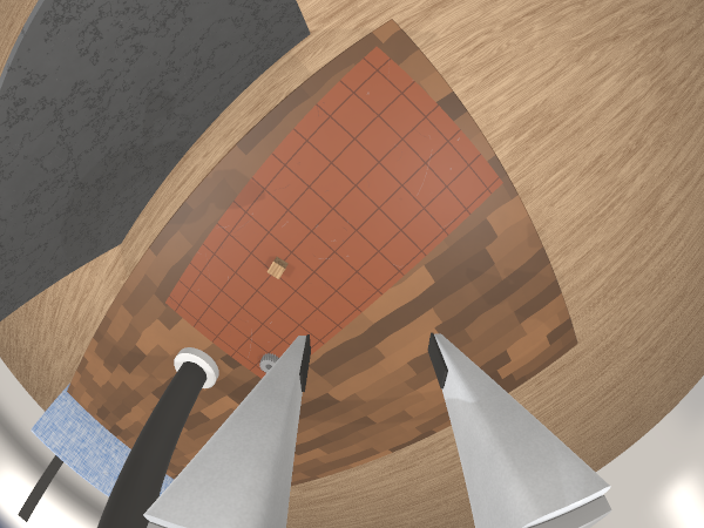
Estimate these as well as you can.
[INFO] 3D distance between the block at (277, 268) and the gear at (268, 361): 17.5 cm
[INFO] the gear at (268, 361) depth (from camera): 46.6 cm
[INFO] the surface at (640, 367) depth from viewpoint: 153.7 cm
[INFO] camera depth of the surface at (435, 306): 44.3 cm
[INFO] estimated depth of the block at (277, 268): 39.9 cm
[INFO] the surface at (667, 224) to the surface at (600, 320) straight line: 77.1 cm
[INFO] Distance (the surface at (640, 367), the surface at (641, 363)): 6.0 cm
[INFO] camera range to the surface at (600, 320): 134.1 cm
